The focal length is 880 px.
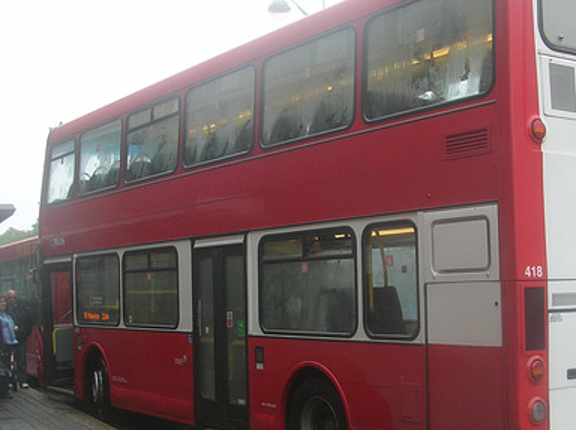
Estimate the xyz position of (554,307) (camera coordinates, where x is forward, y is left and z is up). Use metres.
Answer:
(6.40, -1.97, -0.69)

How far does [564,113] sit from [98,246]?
26.6ft

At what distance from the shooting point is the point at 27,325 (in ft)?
55.1

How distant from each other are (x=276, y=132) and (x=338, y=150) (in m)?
1.18

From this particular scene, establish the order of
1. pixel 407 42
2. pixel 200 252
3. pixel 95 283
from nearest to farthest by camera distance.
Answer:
pixel 407 42 → pixel 200 252 → pixel 95 283

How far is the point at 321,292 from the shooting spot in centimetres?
833

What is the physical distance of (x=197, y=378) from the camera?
34.4 feet

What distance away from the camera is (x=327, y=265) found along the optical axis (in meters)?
8.22

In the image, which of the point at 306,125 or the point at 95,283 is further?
the point at 95,283

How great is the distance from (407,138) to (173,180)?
439cm

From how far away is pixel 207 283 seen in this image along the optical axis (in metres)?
10.3

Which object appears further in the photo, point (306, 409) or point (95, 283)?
point (95, 283)

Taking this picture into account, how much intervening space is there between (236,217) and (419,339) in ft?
10.5

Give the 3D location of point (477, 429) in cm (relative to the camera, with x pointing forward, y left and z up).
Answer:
(647, -142, -160)

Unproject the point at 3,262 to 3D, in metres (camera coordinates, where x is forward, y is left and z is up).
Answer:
(20.76, 6.53, -1.12)

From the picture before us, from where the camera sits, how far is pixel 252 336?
9.35 metres

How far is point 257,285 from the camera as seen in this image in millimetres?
9309

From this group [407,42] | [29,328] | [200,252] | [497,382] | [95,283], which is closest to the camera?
[497,382]

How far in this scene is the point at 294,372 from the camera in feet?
28.4

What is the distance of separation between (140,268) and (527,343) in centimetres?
666

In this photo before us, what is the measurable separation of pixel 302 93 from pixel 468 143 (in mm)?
2535

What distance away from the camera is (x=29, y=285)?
60.0 feet

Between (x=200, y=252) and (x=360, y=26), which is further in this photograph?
(x=200, y=252)
